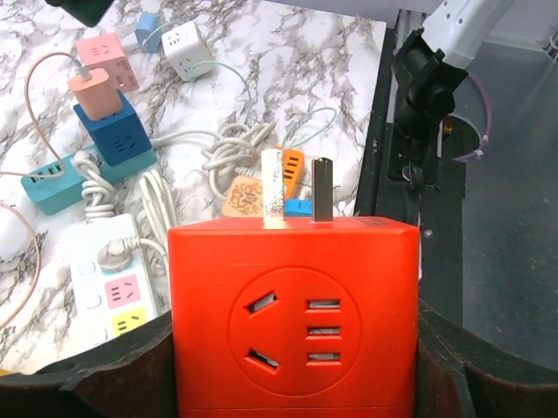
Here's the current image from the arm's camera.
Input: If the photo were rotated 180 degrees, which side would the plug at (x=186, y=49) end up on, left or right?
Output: right
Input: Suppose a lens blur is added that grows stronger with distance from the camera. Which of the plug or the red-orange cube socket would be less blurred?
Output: the red-orange cube socket
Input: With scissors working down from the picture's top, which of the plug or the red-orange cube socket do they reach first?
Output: the plug
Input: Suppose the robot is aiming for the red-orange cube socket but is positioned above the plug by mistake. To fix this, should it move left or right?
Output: right
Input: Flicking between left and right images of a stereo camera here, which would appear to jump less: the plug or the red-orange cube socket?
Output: the plug
